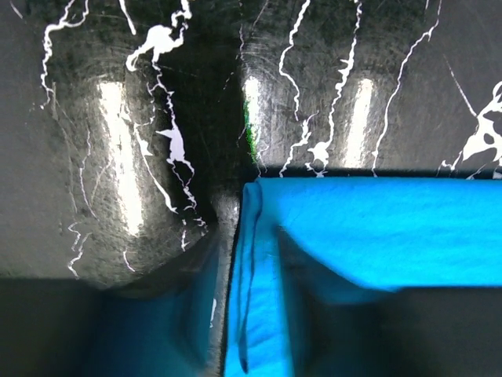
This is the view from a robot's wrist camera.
1. Please say whether the blue cloth at pixel (391, 235) lies to the right of the robot's hand. Write 1 for yes and 0 for no.
1
2. Estimate depth: the blue cloth at pixel (391, 235). Use a full sentence.
The camera is 0.154 m from the blue cloth at pixel (391, 235).
